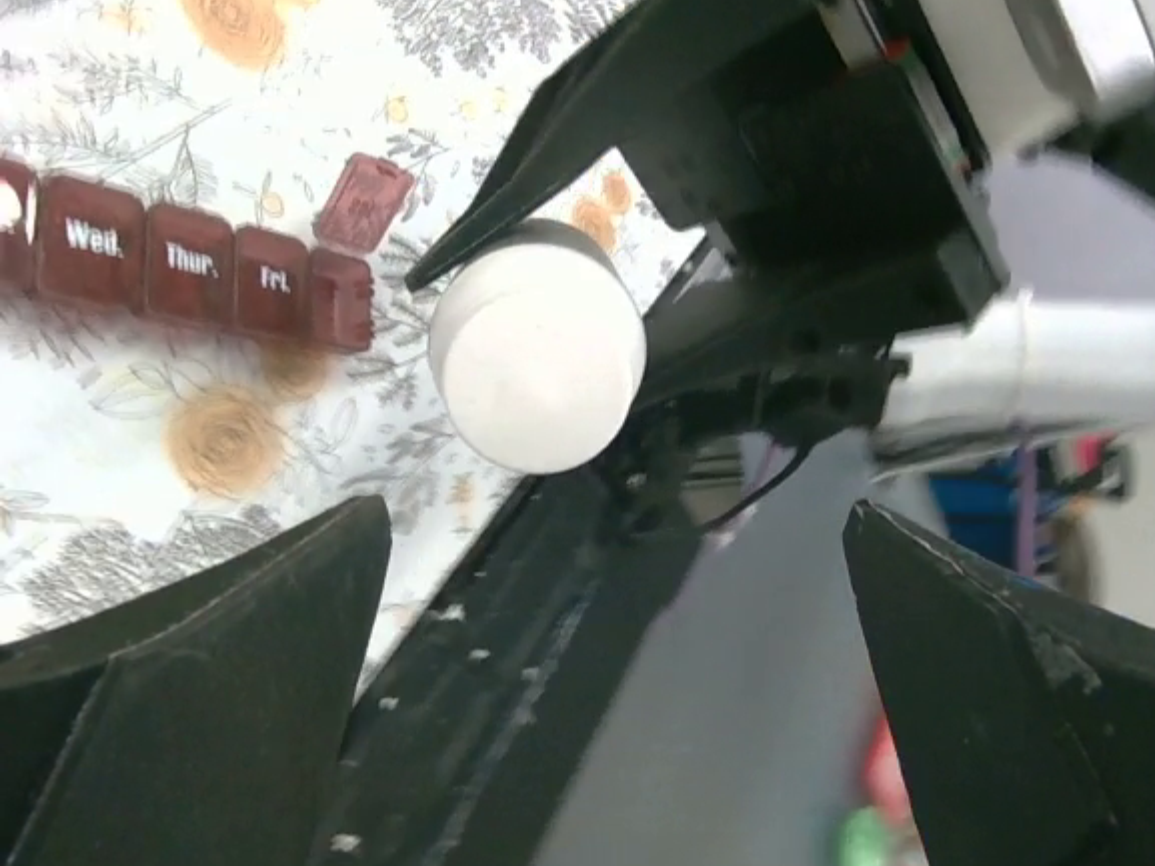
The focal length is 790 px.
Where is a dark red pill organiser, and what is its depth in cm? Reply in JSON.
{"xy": [83, 245], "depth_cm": 23.5}
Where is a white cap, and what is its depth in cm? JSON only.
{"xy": [535, 351], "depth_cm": 15.7}
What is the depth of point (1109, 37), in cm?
11.7
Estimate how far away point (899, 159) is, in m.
0.172
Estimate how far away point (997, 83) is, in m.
0.161
